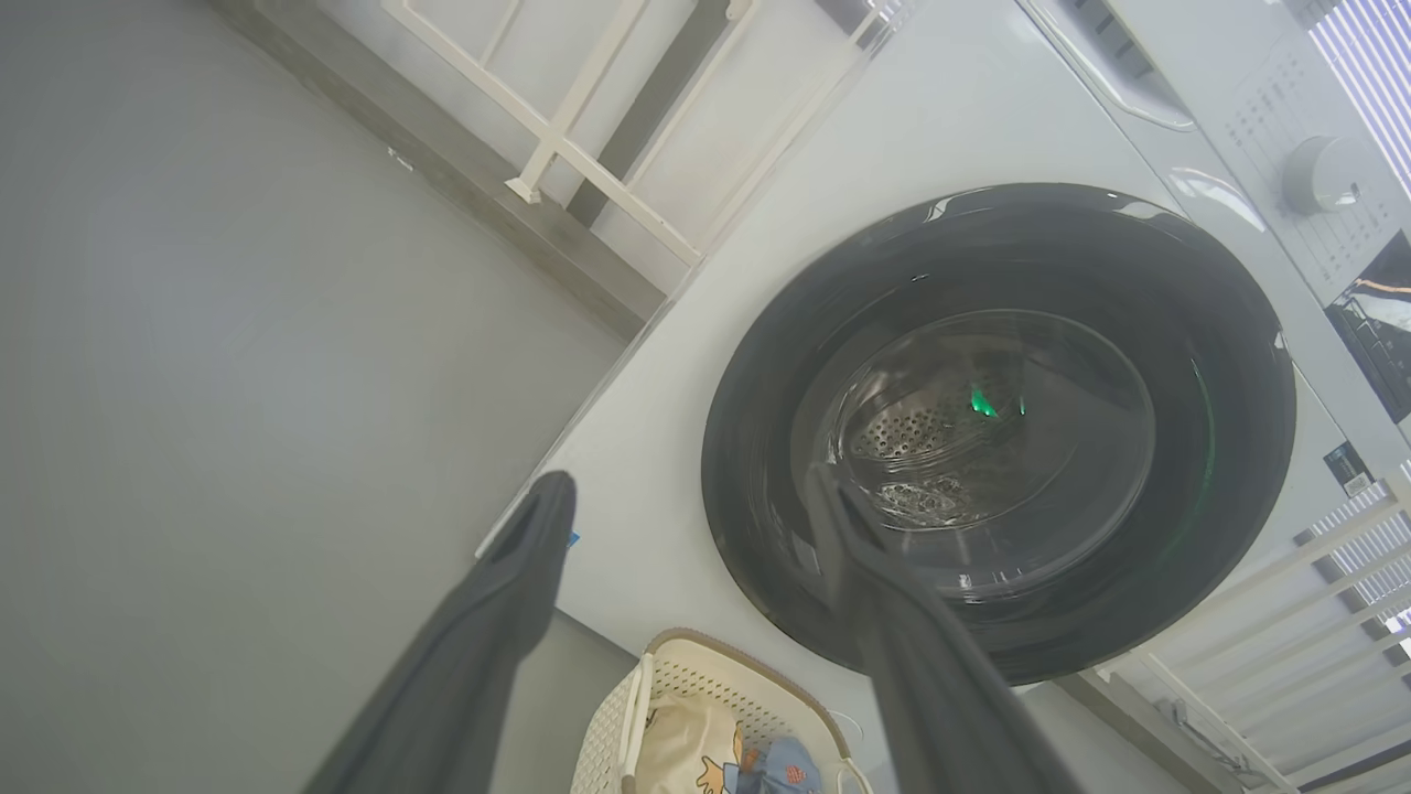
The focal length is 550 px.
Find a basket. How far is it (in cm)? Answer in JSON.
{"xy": [617, 732], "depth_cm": 49.0}
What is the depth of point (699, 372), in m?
0.480
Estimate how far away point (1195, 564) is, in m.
0.470
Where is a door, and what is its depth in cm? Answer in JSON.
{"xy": [772, 463], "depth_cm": 49.2}
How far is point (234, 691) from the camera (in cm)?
40.9
